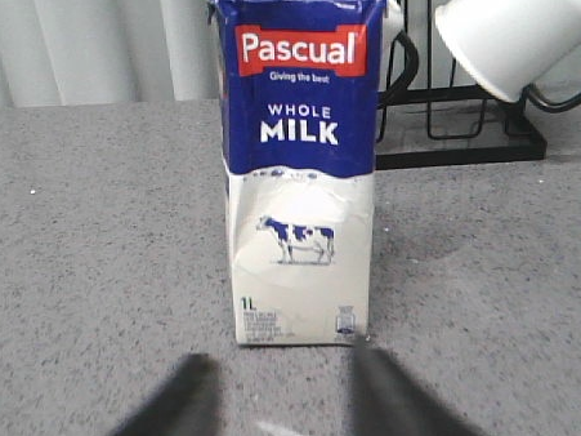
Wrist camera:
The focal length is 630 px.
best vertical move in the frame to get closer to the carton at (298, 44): up
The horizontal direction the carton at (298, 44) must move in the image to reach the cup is right.
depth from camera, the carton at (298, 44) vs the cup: closer
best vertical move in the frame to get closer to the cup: up
